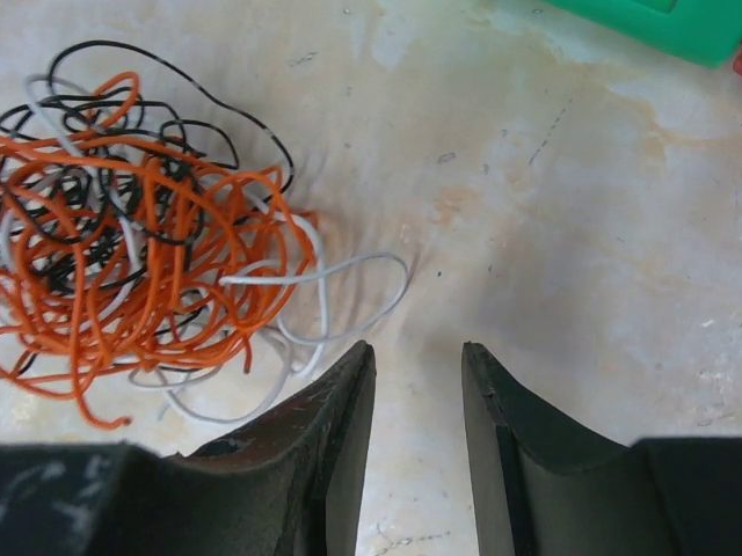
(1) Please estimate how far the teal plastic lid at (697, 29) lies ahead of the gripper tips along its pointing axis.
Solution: 1.0 in
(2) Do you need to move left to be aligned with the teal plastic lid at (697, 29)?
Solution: no
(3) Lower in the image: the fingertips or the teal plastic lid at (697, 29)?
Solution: the fingertips
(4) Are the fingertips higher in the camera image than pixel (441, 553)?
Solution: yes
